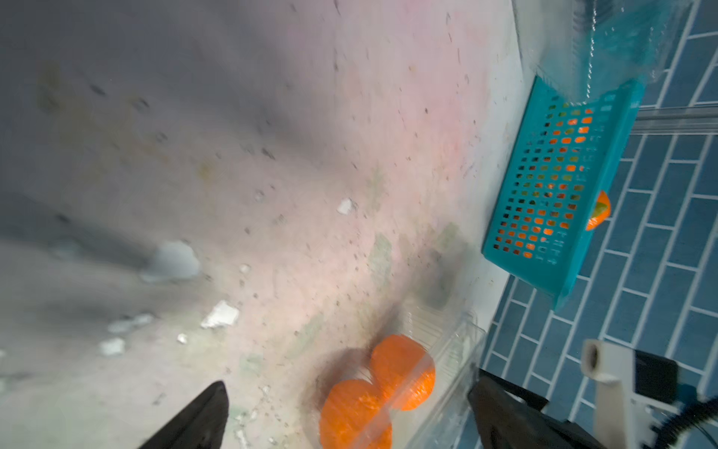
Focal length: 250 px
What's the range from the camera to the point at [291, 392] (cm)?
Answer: 17.7 centimeters
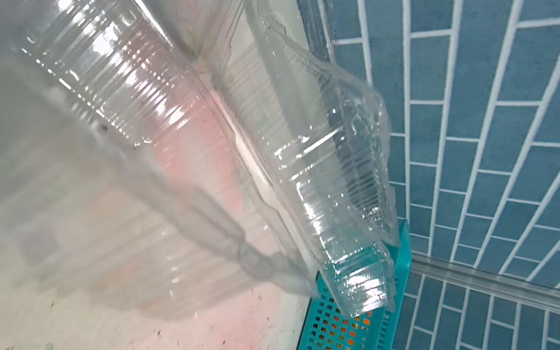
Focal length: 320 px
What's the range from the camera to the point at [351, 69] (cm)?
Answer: 43.1 centimeters
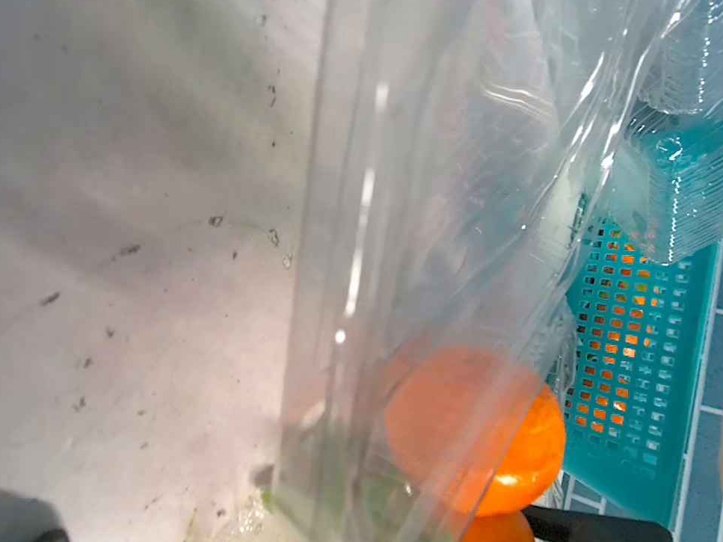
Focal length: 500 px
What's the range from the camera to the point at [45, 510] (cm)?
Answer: 8.9 centimeters
